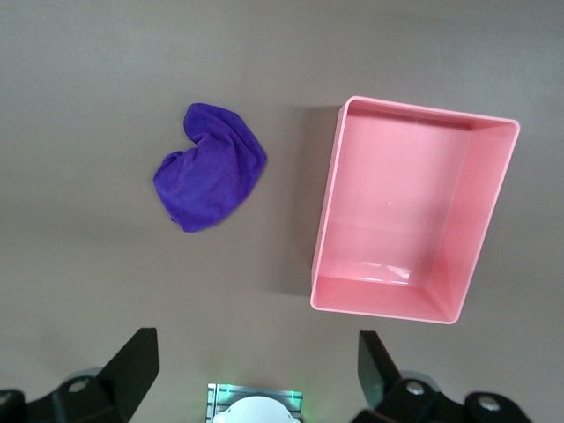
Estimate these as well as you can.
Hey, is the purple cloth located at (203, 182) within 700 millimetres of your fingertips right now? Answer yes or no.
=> yes
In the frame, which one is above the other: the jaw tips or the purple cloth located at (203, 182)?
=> the purple cloth located at (203, 182)
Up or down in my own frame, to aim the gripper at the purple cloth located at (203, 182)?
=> up
